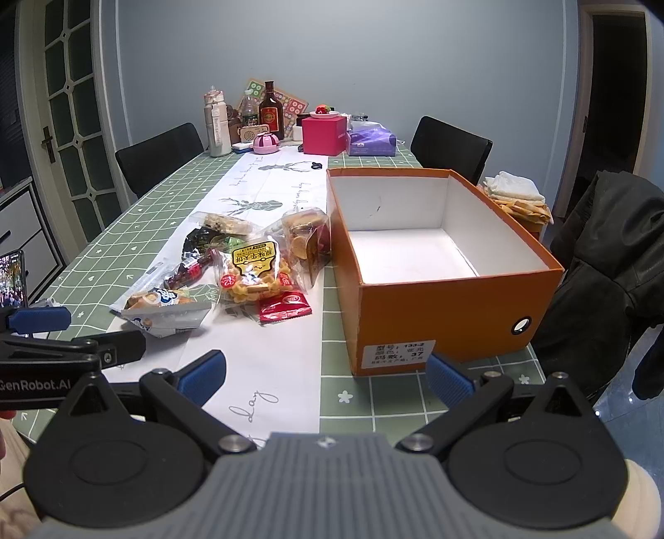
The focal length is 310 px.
1. What's nearer the camera in this picture, the surface at 325,317 or the surface at 200,394?
[a] the surface at 200,394
[b] the surface at 325,317
[a] the surface at 200,394
2. Who's farther from the camera here, the surface at 189,327 or the surface at 440,348?
[a] the surface at 440,348
[b] the surface at 189,327
[b] the surface at 189,327
3. Tell me how far into the scene the surface at 441,115 sits, measured from the camera.
[a] 219 centimetres
[b] 432 centimetres
[c] 111 centimetres
[c] 111 centimetres
4. What depth would a depth sensor at the camera report for the surface at 137,68?
[a] 97 centimetres
[b] 181 centimetres
[a] 97 centimetres
5. What's the depth of the surface at 166,392 in this frame?
[a] 7 centimetres
[b] 13 centimetres
[a] 7 centimetres
6. If you stretched a string from the surface at 189,327 straight to the surface at 441,115, how long would it be?
[a] 78 centimetres
[b] 125 centimetres
[b] 125 centimetres
7. Say how far the surface at 325,317 is from the surface at 137,68.
[a] 276 centimetres
[b] 145 centimetres
[b] 145 centimetres
